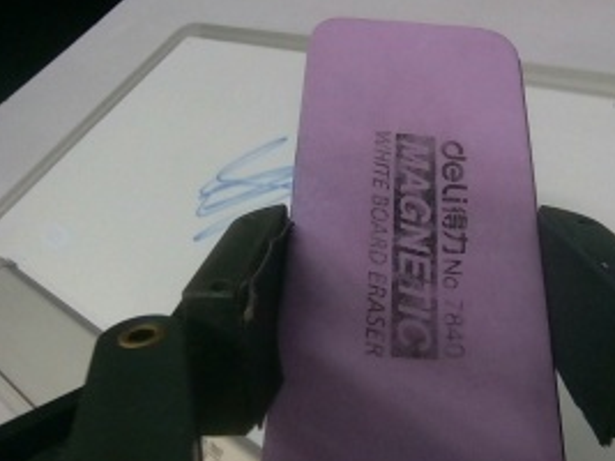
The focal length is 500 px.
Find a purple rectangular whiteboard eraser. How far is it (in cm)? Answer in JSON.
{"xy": [413, 411], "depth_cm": 8.2}
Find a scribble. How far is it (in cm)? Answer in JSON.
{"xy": [240, 185], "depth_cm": 30.8}
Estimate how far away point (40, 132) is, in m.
0.444
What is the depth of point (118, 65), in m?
0.473
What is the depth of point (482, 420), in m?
0.081
